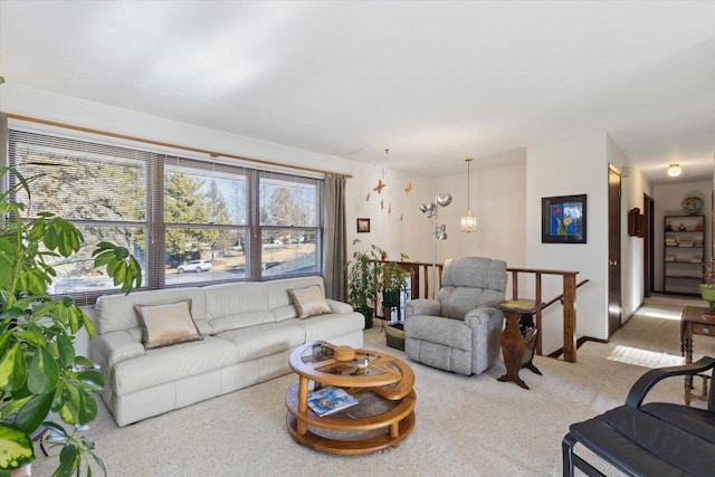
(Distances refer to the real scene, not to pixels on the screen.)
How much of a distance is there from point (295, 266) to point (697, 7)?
168 inches

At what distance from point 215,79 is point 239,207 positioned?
69.4 inches

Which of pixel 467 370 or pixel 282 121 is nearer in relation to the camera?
pixel 467 370

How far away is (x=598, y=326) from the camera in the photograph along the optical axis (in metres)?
4.19

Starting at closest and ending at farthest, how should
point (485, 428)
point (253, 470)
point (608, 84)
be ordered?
1. point (253, 470)
2. point (485, 428)
3. point (608, 84)

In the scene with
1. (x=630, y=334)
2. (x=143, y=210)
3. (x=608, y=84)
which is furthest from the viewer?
(x=630, y=334)

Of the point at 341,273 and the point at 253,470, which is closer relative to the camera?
the point at 253,470

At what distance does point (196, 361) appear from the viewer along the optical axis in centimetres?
261

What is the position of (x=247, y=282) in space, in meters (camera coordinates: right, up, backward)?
(-1.34, -0.53, -4.17)

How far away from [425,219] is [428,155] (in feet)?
6.12

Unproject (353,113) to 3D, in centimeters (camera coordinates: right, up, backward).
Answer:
(-4, 122, -336)

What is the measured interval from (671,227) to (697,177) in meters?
1.26

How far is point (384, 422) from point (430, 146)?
3.50 m

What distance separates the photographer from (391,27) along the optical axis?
2000 mm

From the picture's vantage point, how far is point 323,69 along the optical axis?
2.49 meters

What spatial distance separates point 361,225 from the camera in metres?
5.41

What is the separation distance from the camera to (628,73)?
8.32ft

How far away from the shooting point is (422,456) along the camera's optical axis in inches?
78.8

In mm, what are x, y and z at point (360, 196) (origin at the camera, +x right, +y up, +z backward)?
(44, 670, -5418)

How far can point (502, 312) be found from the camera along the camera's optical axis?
127 inches

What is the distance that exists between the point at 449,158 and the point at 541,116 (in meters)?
1.81

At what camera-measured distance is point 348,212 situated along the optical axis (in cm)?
525

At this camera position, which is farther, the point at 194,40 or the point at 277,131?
the point at 277,131
